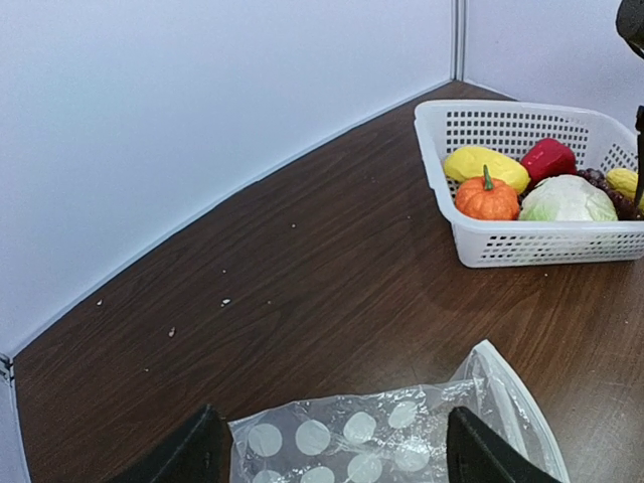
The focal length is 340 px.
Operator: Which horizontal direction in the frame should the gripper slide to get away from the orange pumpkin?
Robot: left
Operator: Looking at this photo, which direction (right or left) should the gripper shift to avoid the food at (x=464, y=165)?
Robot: left
